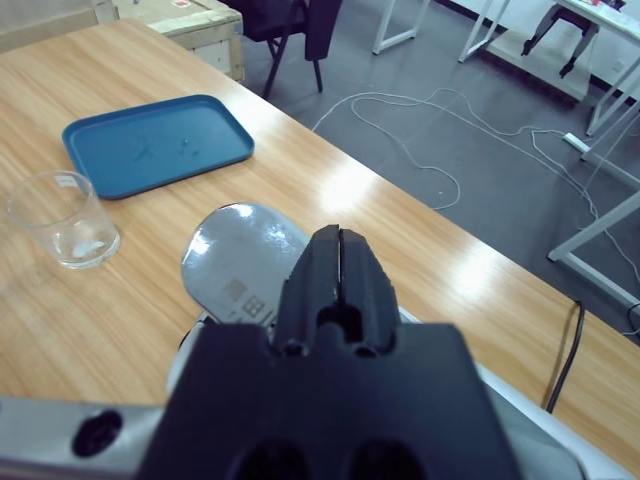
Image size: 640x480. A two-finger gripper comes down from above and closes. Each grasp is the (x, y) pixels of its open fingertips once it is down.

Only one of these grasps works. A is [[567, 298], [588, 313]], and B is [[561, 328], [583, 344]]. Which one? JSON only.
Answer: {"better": "B", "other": "off_balance"}

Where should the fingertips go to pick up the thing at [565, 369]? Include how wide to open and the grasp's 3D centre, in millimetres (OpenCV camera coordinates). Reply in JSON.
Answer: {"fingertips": [[560, 342], [578, 355]], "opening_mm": 27, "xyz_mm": [319, 125, 388]}

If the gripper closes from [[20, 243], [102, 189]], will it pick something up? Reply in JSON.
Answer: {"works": true}

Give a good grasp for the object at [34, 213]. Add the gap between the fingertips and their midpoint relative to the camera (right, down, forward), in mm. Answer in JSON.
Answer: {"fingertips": [[14, 238], [106, 193]], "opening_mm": 90, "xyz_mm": [-269, -41, 296]}

